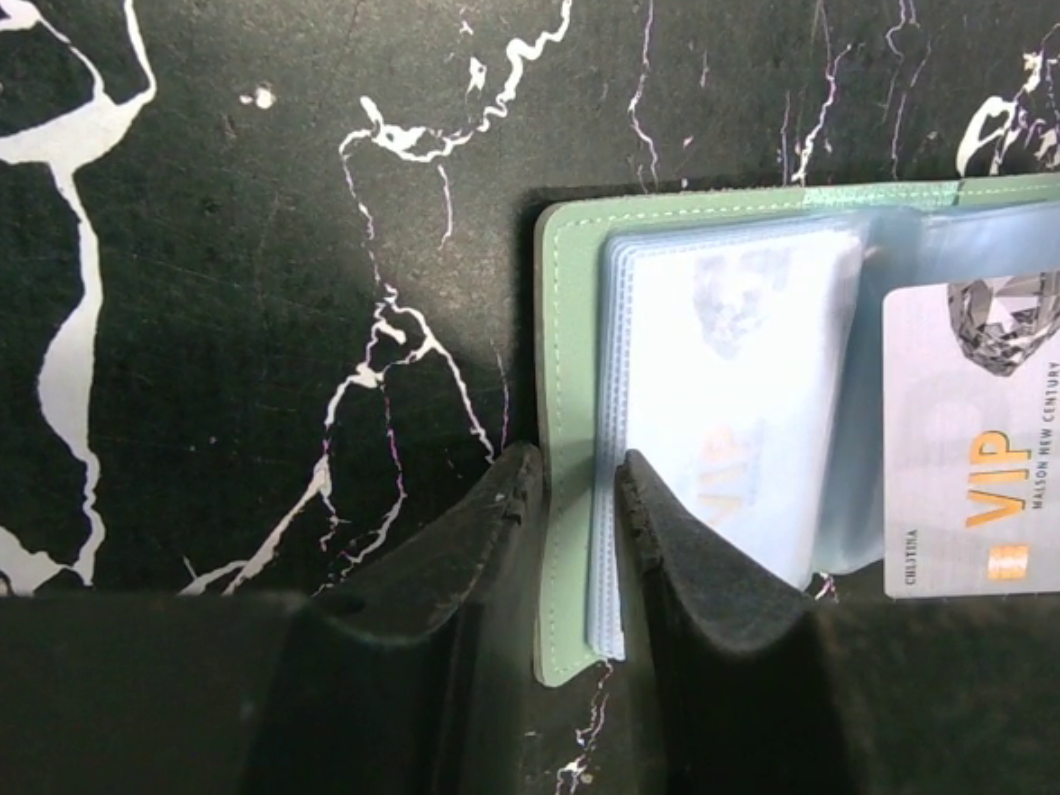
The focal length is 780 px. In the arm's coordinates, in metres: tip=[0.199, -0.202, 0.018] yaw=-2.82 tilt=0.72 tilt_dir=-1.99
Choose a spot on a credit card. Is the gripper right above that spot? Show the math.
Credit card: at (1008, 424)
Going straight down, the gripper lands at: (574, 462)
Offset right in the image: about 0.084 m
Offset up in the image: about 0.003 m
Image right, in the arm's axes = (cos(yaw), sin(yaw)) = (cos(-2.82), sin(-2.82)) = (-0.949, -0.316)
Image up, in the arm's axes = (-sin(yaw), cos(yaw)) = (0.316, -0.949)
Move = offset right * image right + offset up * image up = 0.084 * (-0.949, -0.316) + 0.003 * (0.316, -0.949) = (-0.079, -0.029) m
Target = tip + move = (0.199, -0.202) + (-0.079, -0.029) = (0.120, -0.231) m
Distance to move = sqrt((-0.079)^2 + (-0.029)^2) = 0.084 m
Lined up (within 0.02 m)? 0.084 >= 0.02, so no
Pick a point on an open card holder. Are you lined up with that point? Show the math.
Open card holder: at (566, 381)
Going straight down, the gripper lands at: (574, 462)
Offset right in the image: about -0.001 m
Offset up in the image: about 0.017 m
Image right, in the arm's axes = (cos(yaw), sin(yaw)) = (cos(-2.82), sin(-2.82)) = (-0.949, -0.316)
Image up, in the arm's axes = (-sin(yaw), cos(yaw)) = (0.316, -0.949)
Move = offset right * image right + offset up * image up = -0.001 * (-0.949, -0.316) + 0.017 * (0.316, -0.949) = (0.006, -0.016) m
Target = tip + move = (0.199, -0.202) + (0.006, -0.016) = (0.205, -0.218) m
Distance to move = sqrt(0.006^2 + (-0.016)^2) = 0.017 m
Lined up (within 0.02 m)? 0.017 < 0.02, so yes
